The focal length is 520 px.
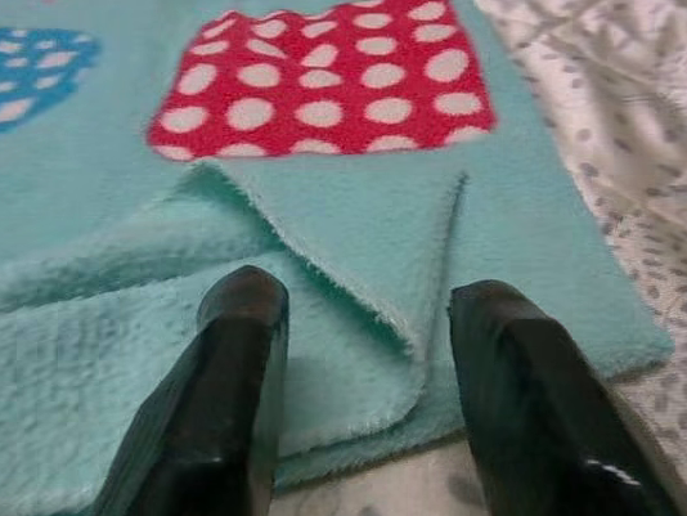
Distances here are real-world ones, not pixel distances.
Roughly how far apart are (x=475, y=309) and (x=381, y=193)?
0.258 ft

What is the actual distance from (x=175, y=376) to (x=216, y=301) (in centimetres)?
2.2

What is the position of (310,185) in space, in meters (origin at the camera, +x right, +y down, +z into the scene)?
(-0.011, -0.024, 0.175)

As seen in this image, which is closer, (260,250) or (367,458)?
(367,458)

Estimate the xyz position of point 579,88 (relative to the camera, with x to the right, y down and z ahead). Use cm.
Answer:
(10.2, -7.3, 23.0)

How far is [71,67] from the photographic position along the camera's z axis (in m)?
0.25

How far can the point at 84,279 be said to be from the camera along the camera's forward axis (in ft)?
0.40

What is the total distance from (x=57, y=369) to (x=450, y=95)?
17.8 cm

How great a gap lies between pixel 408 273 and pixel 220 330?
0.07 m

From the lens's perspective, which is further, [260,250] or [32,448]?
[260,250]

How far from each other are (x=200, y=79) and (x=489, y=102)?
12.8 centimetres

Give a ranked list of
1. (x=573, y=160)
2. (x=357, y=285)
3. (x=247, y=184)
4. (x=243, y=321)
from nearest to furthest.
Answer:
(x=243, y=321), (x=357, y=285), (x=247, y=184), (x=573, y=160)

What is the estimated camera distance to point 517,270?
0.14 metres

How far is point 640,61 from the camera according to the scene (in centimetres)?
24.6

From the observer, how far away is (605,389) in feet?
0.22

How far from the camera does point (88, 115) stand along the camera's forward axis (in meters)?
0.22

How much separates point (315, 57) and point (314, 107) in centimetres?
4.8

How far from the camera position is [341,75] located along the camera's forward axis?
9.35 inches

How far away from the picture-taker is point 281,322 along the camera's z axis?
0.09 meters

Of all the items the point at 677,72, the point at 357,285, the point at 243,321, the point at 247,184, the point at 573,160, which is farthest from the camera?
the point at 677,72

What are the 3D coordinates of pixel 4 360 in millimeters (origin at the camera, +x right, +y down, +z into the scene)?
(-69, 21, 103)

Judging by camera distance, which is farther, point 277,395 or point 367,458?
point 367,458

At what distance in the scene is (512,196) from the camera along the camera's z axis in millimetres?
171
